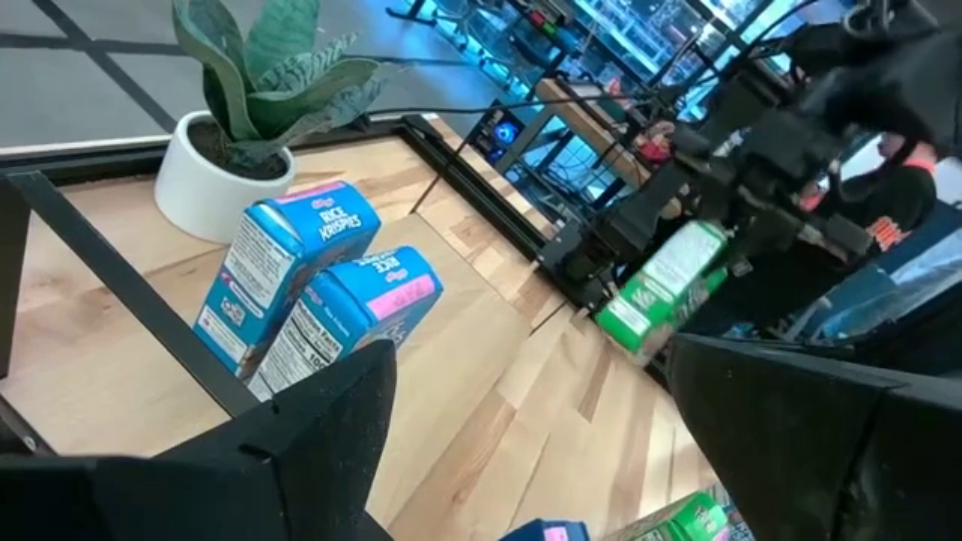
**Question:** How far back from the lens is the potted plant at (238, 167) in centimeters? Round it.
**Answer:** About 41 centimeters.

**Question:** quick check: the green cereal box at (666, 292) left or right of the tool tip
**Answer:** Right.

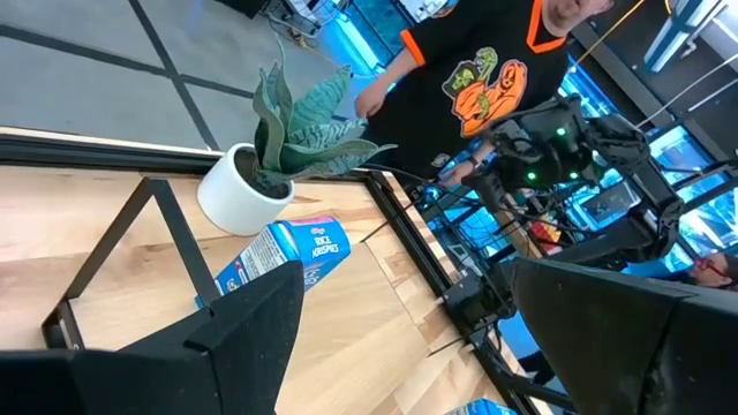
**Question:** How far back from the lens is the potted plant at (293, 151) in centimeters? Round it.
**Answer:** About 39 centimeters.

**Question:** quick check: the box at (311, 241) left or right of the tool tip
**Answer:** Left.

